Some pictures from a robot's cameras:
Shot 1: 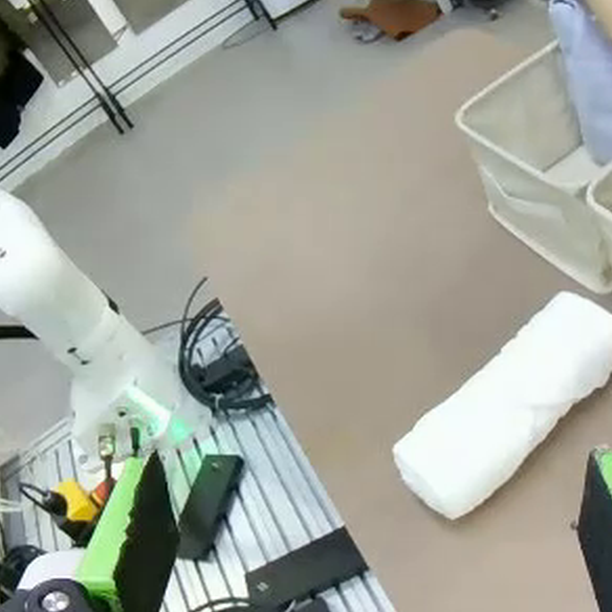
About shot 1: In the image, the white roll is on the right.
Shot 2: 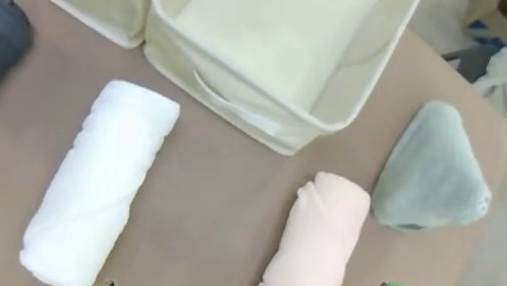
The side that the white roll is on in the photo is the left.
